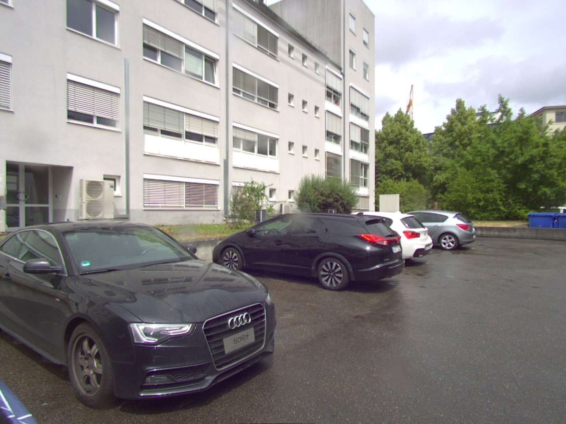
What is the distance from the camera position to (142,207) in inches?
557

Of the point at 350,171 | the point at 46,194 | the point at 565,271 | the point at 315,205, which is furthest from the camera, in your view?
the point at 350,171

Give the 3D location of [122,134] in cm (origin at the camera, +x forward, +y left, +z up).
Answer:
(1332, 613, 287)

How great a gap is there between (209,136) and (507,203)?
20567 mm

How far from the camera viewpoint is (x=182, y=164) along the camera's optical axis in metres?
15.7

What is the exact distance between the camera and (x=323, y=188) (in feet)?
57.9

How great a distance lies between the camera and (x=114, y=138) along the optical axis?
13050 millimetres

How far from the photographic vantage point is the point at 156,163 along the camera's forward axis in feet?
47.8

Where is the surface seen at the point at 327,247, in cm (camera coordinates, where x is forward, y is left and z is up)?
(672, -84, -66)

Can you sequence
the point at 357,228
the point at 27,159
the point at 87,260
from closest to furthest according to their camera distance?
the point at 87,260
the point at 357,228
the point at 27,159

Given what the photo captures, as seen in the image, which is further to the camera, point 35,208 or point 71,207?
point 35,208

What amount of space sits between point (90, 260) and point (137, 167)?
9466 mm

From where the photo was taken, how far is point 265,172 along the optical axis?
20.7 m

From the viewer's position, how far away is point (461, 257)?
11.1m

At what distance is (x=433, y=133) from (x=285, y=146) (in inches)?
1454

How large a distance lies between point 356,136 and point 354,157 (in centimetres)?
177

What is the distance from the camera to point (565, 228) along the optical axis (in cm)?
1915

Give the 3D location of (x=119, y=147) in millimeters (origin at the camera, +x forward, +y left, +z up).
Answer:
(13246, 6194, 2397)

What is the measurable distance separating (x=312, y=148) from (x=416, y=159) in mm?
21011

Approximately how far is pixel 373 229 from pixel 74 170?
1047 centimetres

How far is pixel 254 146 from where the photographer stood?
20146 mm

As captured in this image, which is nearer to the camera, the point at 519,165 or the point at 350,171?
the point at 519,165

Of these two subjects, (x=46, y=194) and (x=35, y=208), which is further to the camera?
(x=35, y=208)
